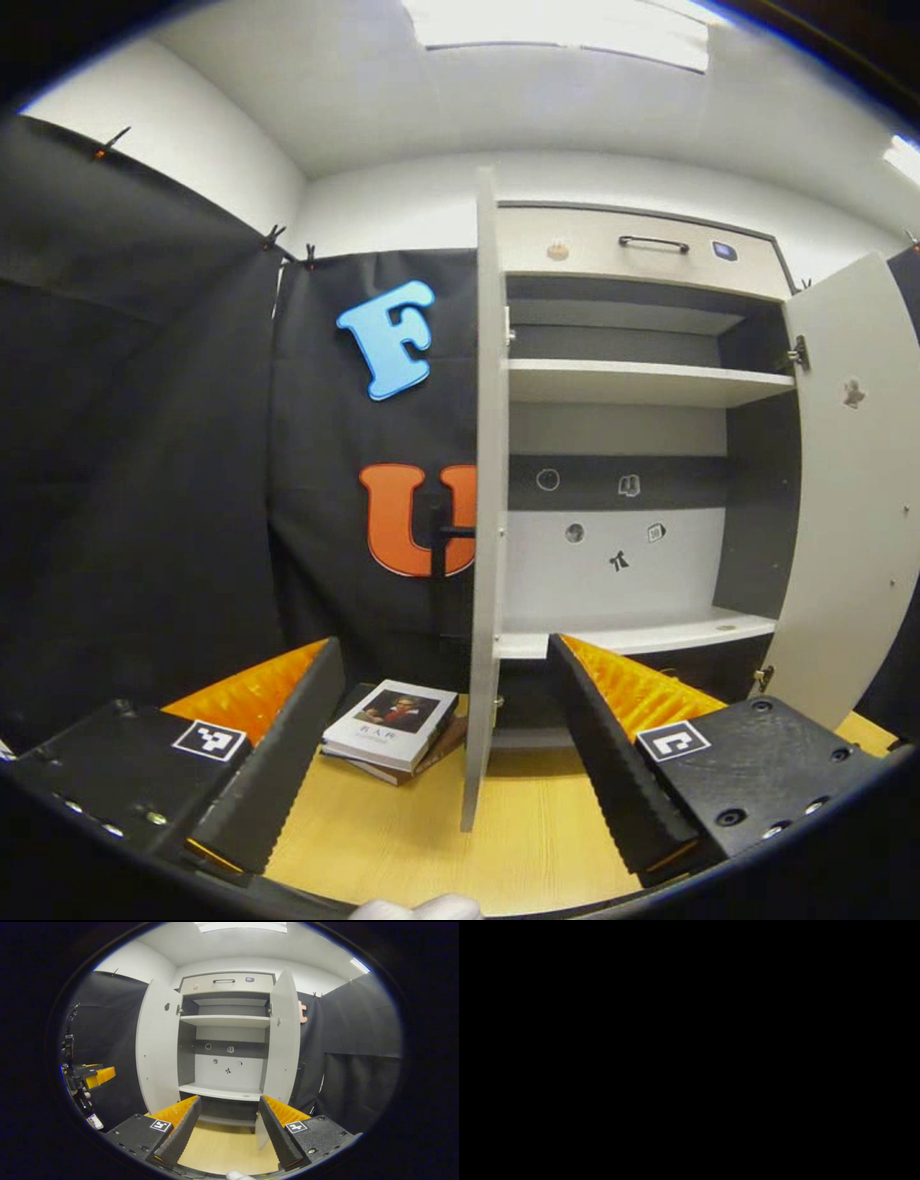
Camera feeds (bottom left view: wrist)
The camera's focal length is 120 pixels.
[INFO] real distance the drawer @ column 225, row 982 to the grey double-door shoe cabinet @ column 229, row 1029 (cm): 14.5
[INFO] point column 167, row 993 z distance from camera (cm): 15.1
[INFO] measured depth of the grey double-door shoe cabinet @ column 229, row 1029 (cm): 30.1
[INFO] point column 234, row 1057 vs the drawer @ column 225, row 982 closest: drawer @ column 225, row 982
[INFO] depth diff point column 210, row 1086 - point column 273, row 1038 (cm): 12.5
[INFO] point column 195, row 982 depth estimate (cm): 18.8
[INFO] proximity winner point column 254, row 1054 vs point column 169, row 1037: point column 169, row 1037
[INFO] 3D distance between point column 273, row 1038 and point column 234, row 1057 (cm): 15.6
